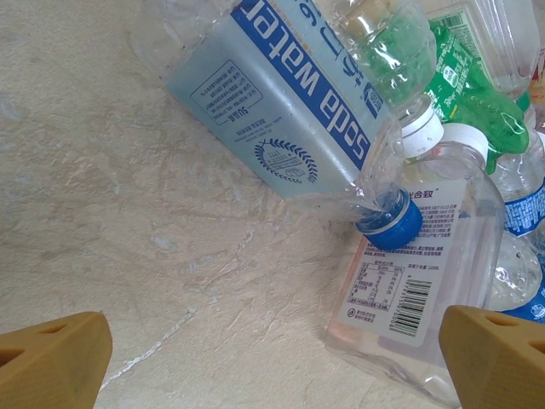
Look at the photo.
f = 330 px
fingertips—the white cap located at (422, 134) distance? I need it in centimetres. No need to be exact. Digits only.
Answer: 14
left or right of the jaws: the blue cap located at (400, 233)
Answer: right
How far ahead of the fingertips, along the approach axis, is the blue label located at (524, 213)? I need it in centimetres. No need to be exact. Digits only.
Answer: 18
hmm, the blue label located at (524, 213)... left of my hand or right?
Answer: right
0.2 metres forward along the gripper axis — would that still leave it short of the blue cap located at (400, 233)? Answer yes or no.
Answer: No
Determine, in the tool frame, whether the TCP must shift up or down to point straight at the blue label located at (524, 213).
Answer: down
